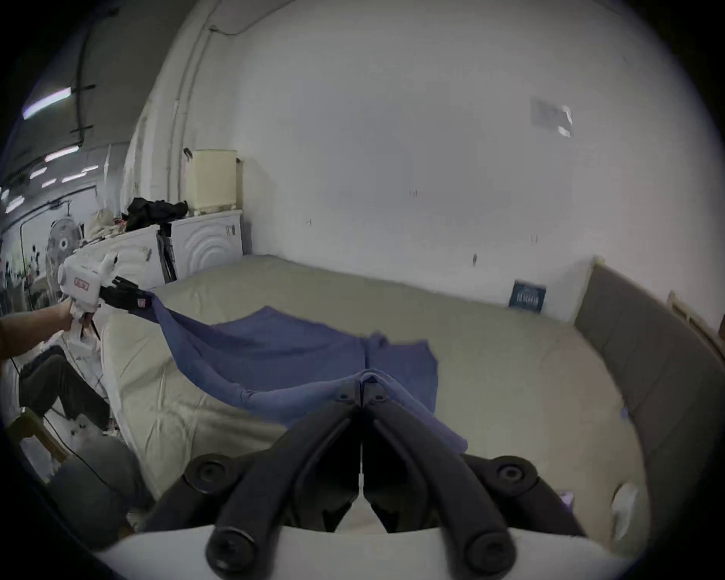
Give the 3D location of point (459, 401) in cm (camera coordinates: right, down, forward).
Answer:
(20.3, 23.3, 38.8)

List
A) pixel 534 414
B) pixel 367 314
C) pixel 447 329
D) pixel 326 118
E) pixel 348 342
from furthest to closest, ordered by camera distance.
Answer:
1. pixel 326 118
2. pixel 367 314
3. pixel 447 329
4. pixel 348 342
5. pixel 534 414

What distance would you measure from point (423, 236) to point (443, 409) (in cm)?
82.3

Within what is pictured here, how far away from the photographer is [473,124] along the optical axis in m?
0.715

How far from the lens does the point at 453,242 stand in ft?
3.136

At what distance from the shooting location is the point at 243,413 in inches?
13.36

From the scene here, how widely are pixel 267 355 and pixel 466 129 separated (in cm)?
116.7

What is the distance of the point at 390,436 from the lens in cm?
6.7

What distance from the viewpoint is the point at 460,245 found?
945mm

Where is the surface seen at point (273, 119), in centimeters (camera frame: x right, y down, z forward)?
(-63.9, -121.3, 115.6)

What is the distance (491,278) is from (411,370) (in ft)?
2.354

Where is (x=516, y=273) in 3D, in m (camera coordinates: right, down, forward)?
(0.723, -0.077, 0.855)

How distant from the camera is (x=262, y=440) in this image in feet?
0.966

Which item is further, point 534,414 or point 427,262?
point 427,262

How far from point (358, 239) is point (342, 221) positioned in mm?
142

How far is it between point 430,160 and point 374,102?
0.457 m

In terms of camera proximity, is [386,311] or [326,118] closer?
[386,311]

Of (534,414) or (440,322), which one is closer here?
(534,414)

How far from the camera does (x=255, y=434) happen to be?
30.3 centimetres

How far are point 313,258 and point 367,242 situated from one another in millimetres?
402

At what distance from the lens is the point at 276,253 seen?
1521 mm

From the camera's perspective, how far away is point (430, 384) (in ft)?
1.416

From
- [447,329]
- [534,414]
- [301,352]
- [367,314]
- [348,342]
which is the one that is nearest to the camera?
[534,414]
